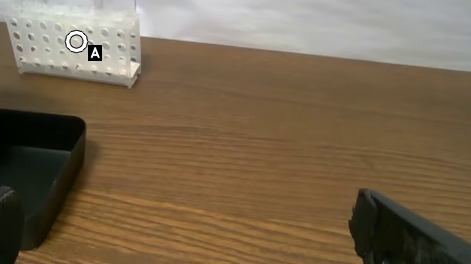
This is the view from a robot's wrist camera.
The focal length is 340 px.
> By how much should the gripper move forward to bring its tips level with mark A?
~15.0 inches
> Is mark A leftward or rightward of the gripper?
Left
